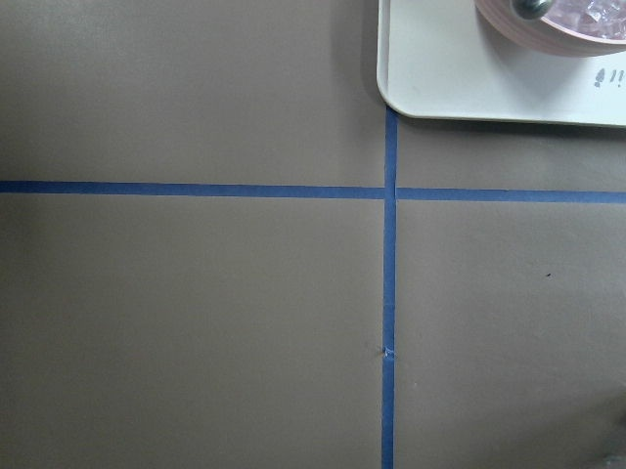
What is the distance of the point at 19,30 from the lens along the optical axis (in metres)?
0.373

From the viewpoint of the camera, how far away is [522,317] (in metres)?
0.386

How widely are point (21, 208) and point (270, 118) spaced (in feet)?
0.712

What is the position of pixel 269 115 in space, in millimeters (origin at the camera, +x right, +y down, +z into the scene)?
(-37, -101, 379)

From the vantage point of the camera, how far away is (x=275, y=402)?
0.377 meters

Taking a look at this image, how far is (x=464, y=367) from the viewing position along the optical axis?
383 millimetres

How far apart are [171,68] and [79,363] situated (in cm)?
25.5

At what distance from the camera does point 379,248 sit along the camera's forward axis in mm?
382

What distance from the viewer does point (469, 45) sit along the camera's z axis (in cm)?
38.2

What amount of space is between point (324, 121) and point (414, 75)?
0.084m

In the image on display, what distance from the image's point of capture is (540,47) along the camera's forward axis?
12.81 inches

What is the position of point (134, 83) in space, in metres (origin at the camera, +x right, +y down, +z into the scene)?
(-0.148, -0.127, 0.376)

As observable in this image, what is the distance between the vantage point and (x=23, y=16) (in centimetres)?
37.3

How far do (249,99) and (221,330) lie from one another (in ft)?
0.636

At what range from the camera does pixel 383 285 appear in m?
0.382

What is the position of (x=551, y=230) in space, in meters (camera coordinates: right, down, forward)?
(0.202, -0.006, 0.387)

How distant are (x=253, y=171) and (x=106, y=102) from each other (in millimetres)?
134

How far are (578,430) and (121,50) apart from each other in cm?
50.0
